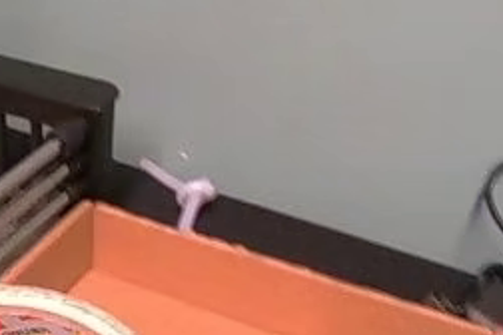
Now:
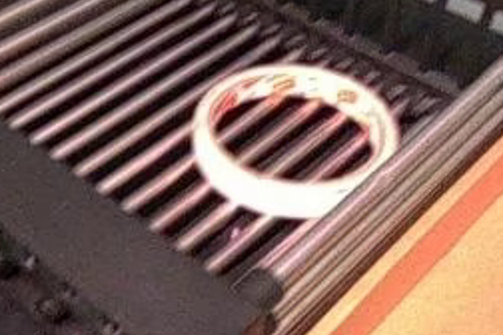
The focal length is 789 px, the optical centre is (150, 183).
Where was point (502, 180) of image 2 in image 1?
[68, 270]
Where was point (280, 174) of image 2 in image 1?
out of view
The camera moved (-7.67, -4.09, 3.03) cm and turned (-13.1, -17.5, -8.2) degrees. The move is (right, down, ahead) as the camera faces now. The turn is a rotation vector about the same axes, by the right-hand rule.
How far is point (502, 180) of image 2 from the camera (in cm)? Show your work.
Same point in image 1: (68, 270)
Lens distortion: small
Corrected for the turn = (68, 270) rotated by (13.1, 17.5, 8.2) degrees = (313, 93)
Disparity in x = 313 − 502 = -189 px
Pixels from centre = 313 − 150 = 163 px
Depth = (focal length × move right − pixels from centre × move ahead) / disparity = (789 × (-7.67) − 163 × 3.03) / (-189) = (-6051.63 − 493.89) / (-189) = -6545.52 / (-189) = 34.6 cm
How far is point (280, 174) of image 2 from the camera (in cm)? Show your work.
Same point in image 1: out of view, so can't triangulate
Estimated depth ≈ 35.4 cm
